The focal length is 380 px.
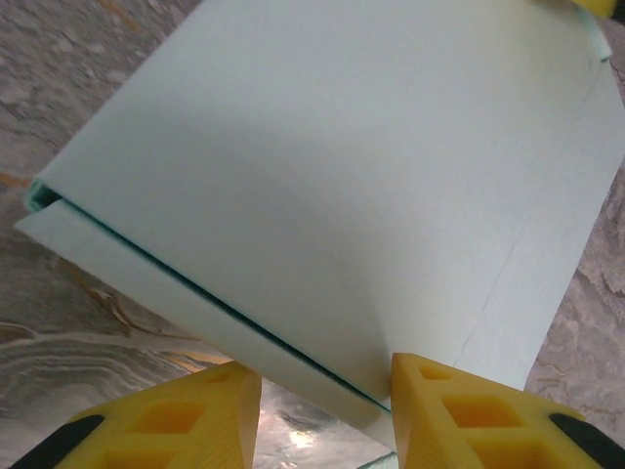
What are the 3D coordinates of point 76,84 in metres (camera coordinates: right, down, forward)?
(-0.059, -0.037, 0.094)

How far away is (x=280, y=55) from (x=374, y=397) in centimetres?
8.7

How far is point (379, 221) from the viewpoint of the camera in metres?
0.100

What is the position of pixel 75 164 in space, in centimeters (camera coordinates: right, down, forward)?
(-4.5, -1.3, 7.0)

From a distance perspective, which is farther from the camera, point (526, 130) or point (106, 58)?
point (526, 130)

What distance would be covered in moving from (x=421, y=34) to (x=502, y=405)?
9.8 centimetres

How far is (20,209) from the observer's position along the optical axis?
0.294 feet

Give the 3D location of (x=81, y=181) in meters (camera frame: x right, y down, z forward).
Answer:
(-0.044, -0.010, 0.071)

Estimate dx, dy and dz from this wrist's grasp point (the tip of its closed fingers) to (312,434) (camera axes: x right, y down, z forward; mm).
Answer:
(-3, 34, 40)

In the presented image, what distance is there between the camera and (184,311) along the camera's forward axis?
7.7 centimetres

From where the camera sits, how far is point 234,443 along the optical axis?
0.234ft

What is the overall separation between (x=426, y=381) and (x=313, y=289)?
3.1 centimetres

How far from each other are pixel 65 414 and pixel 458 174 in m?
0.125

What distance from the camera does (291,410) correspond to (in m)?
0.128

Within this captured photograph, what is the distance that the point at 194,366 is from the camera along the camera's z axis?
0.366ft

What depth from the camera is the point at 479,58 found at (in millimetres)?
119

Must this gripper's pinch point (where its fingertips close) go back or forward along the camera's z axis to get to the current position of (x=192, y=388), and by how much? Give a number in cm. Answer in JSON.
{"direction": "back", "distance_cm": 2.0}

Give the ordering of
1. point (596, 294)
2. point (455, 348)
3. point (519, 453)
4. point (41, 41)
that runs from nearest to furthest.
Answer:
point (519, 453), point (41, 41), point (455, 348), point (596, 294)

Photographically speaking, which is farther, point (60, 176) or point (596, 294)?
point (596, 294)

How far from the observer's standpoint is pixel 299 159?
0.091m

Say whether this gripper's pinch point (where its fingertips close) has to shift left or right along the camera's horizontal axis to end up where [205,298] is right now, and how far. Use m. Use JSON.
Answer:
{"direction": "left", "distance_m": 0.025}

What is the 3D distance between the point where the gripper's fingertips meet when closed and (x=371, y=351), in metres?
0.014

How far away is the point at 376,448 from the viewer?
0.483 ft

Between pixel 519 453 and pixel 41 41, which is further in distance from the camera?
pixel 41 41

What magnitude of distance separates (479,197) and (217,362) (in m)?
0.094

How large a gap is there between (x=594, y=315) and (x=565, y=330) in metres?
0.030

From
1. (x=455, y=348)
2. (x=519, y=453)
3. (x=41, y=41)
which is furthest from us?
(x=455, y=348)
